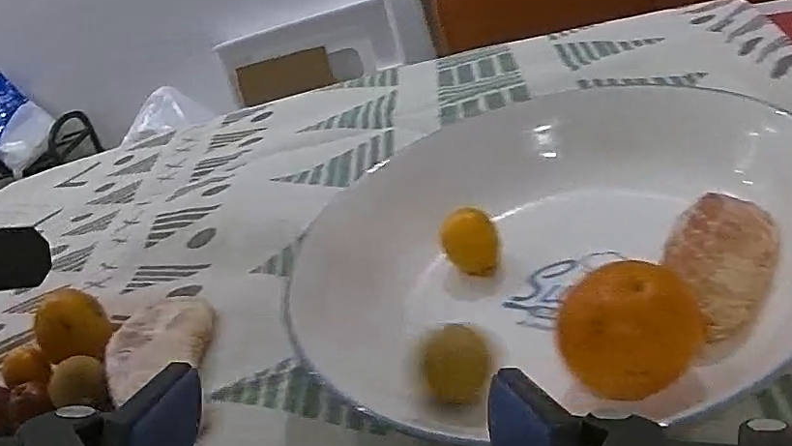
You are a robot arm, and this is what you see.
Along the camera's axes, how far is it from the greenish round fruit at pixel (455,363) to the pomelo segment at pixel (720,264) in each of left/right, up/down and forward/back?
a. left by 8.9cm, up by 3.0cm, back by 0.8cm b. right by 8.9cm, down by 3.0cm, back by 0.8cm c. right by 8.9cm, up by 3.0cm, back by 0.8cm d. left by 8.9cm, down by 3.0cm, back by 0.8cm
c

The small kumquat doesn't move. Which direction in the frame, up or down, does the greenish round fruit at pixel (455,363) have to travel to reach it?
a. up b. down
a

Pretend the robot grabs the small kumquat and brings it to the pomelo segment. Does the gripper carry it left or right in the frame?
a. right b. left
a

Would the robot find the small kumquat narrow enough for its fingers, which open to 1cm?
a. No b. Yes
a

